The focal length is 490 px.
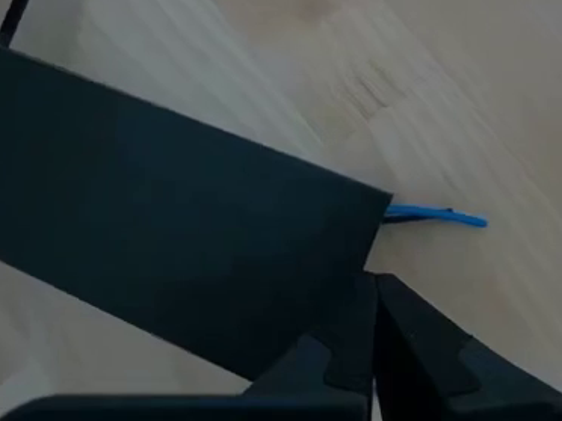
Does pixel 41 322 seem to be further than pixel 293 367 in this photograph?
Yes

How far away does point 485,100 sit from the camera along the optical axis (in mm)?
144

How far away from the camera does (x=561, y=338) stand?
5.23 inches

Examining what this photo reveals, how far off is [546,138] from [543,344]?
0.060 meters

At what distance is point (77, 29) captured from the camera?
202mm

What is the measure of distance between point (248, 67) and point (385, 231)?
76 mm

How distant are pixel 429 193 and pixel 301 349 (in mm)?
93

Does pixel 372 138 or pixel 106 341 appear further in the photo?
pixel 106 341

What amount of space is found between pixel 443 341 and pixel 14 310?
0.606ft

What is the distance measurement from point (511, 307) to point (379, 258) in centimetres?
4.1

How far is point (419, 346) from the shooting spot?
0.227 feet

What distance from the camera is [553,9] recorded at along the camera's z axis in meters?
0.139

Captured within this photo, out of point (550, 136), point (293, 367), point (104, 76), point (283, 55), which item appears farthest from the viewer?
point (104, 76)

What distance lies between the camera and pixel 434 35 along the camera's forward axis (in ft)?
0.497

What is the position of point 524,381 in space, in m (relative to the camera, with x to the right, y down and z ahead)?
(0.031, 0.022, 0.059)

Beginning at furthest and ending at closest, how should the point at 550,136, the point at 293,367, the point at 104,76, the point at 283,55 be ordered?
the point at 104,76, the point at 283,55, the point at 550,136, the point at 293,367

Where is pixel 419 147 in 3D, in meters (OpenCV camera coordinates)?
(0.044, -0.020, 0.150)

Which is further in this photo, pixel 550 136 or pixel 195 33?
pixel 195 33

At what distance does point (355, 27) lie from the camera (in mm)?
161

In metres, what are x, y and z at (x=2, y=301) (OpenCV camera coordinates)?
(-0.111, 0.036, 0.204)

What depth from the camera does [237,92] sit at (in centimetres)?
17.4

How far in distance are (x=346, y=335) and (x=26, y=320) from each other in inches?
6.61

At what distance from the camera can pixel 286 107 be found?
0.549 feet
